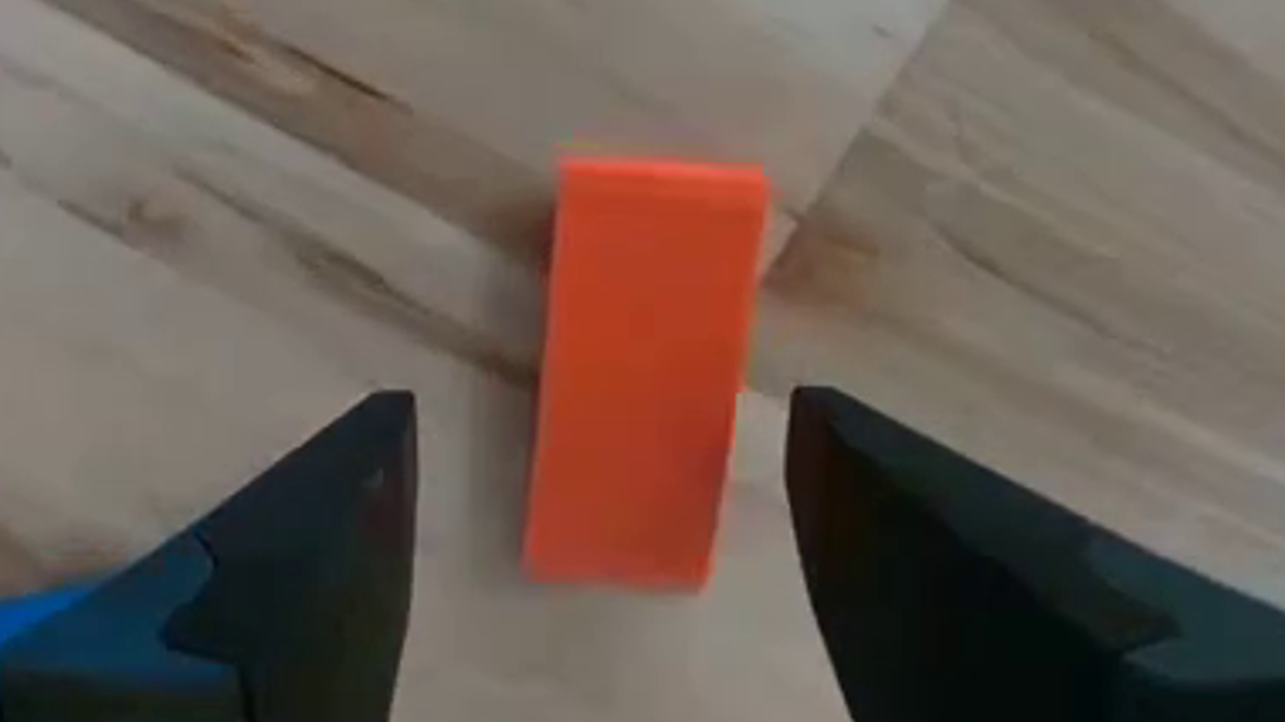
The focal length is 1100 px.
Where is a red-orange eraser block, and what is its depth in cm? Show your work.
Position in the image: (662, 222)
Opposite edges: (545, 364), (741, 383)
Apparent size = √((741 - 545)² + (383 - 364)²) = 197 px
Real size ≈ 2.0 cm
Depth = focal length · real size / apparent size = 1100 · 2.0 / 197 = 11.2 cm
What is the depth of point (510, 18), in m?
0.106
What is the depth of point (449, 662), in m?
0.128
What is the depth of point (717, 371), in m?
0.110
